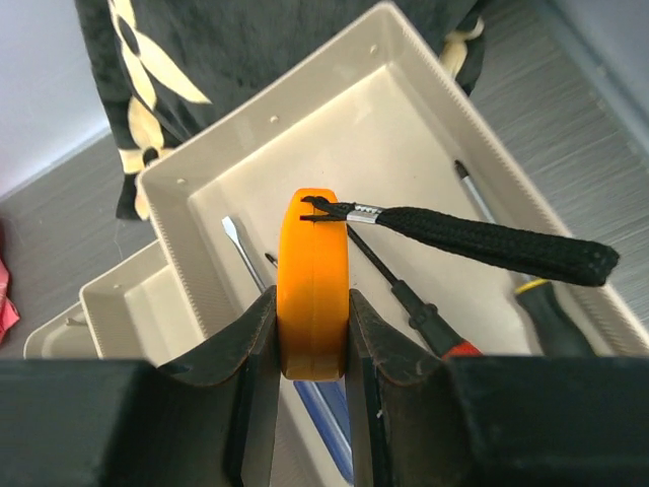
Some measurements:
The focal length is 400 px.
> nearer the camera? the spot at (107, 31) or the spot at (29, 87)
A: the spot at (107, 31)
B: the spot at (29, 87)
A
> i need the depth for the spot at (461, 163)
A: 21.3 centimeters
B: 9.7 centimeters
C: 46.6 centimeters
A
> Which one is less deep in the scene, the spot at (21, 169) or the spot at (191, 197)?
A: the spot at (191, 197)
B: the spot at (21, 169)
A
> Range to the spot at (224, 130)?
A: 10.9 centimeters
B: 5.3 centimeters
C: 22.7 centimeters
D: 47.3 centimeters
C
